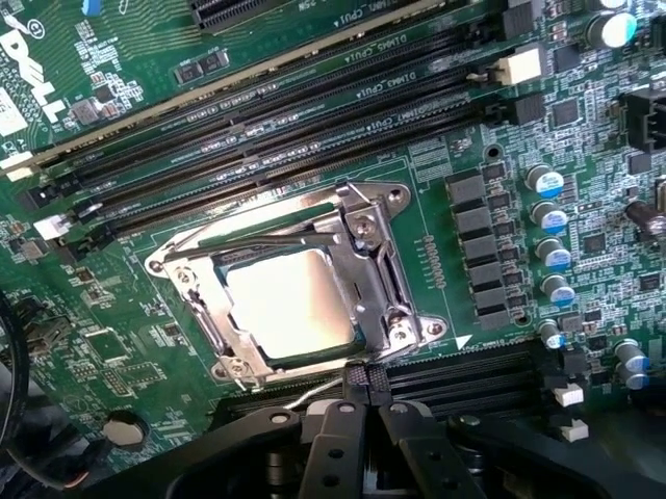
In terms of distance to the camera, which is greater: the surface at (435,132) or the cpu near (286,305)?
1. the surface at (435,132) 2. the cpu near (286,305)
2.
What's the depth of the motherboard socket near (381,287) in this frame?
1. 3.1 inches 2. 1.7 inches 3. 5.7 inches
3.
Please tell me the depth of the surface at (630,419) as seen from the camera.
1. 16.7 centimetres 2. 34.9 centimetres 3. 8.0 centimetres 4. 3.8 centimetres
1.
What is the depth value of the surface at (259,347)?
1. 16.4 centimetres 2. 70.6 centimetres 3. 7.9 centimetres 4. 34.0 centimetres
1.
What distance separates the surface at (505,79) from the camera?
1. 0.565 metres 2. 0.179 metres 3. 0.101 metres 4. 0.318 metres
3.
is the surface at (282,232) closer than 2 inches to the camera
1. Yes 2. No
2.
